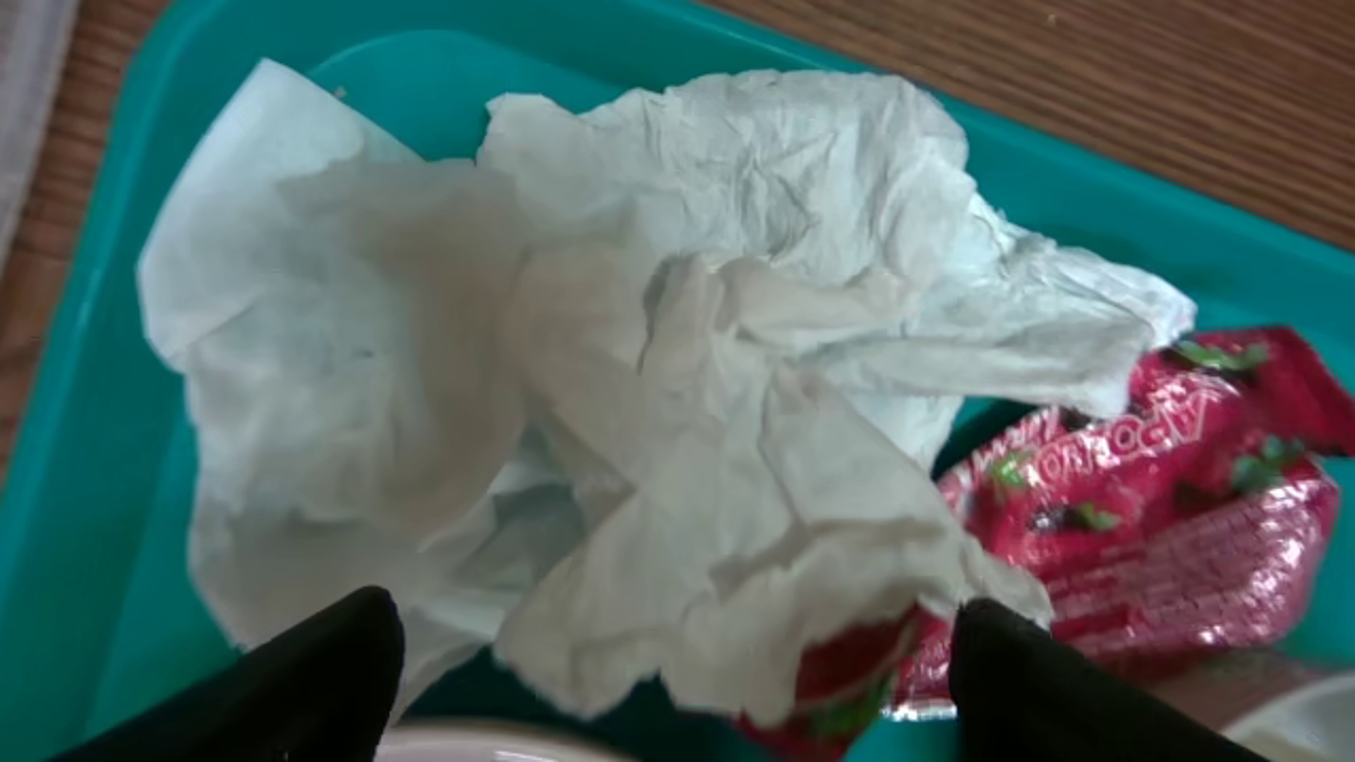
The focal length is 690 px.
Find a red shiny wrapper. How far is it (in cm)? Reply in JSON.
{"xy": [1159, 506], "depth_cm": 12.8}
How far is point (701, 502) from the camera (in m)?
0.107
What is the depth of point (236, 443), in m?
0.119
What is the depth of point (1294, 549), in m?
0.122
